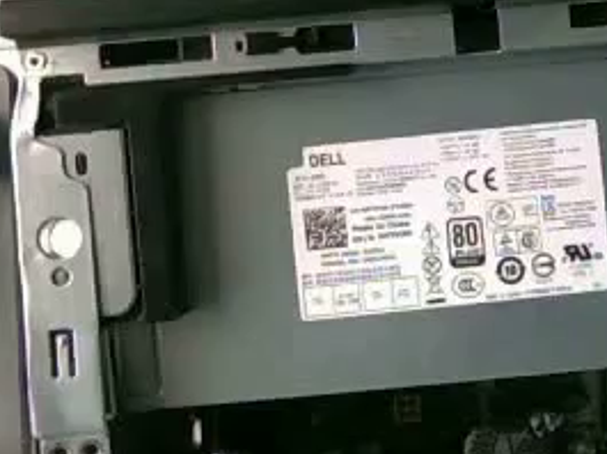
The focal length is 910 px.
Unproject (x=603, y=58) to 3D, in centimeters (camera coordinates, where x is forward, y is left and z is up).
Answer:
(21.3, -7.4, 4.1)

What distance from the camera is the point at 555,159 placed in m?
0.218

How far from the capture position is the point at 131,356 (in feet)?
0.775

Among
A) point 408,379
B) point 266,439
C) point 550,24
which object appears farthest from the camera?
point 266,439

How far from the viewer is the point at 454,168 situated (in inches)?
8.73

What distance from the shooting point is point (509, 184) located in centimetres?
22.0

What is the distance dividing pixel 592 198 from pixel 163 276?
10.5 cm

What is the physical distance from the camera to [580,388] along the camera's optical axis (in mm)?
359

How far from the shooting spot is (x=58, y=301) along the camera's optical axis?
22.5cm

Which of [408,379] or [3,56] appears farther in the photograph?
[3,56]

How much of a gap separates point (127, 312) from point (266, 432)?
170 millimetres

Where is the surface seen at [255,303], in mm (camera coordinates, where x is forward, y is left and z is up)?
(232, 11, -18)

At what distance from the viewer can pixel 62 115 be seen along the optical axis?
0.223m

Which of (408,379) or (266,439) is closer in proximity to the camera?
(408,379)

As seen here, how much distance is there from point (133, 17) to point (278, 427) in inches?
8.28

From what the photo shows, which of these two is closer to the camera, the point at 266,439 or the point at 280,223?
the point at 280,223

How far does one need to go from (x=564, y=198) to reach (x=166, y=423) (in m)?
0.143

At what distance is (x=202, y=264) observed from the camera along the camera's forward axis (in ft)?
0.763

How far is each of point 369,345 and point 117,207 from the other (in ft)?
0.225

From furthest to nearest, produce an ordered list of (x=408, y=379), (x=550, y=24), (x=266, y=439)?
(x=266, y=439)
(x=408, y=379)
(x=550, y=24)

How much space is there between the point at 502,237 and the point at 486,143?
0.024 metres

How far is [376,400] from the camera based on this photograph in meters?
0.372

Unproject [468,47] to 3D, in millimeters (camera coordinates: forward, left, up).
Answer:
(210, -39, 43)
